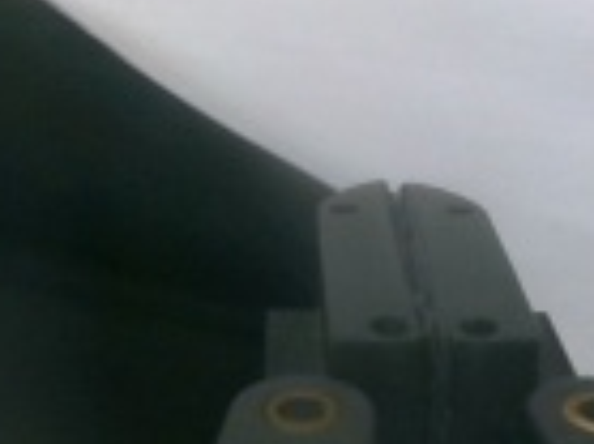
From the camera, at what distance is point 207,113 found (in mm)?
147

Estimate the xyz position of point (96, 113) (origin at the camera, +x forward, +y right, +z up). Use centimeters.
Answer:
(14.3, -3.1, 1.7)

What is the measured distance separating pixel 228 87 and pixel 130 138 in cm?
2.2

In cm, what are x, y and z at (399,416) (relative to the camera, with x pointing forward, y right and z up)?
(8.1, 0.9, -1.7)

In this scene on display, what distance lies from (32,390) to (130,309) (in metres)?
0.017

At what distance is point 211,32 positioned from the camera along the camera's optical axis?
0.524ft

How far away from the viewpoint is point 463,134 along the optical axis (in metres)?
0.147

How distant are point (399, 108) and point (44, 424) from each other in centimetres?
7.4

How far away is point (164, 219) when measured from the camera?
0.130 metres

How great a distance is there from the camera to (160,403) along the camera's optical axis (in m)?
0.115

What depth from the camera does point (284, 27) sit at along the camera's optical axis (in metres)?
0.160

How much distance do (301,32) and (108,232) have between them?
0.051 m

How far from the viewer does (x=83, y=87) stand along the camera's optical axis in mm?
147

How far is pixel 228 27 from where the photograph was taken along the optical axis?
0.160m

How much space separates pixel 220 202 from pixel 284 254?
0.042 feet

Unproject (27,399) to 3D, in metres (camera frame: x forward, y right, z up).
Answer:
(0.116, -0.034, -0.022)

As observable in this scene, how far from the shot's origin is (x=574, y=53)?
0.507 ft

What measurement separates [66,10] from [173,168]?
4.8 centimetres
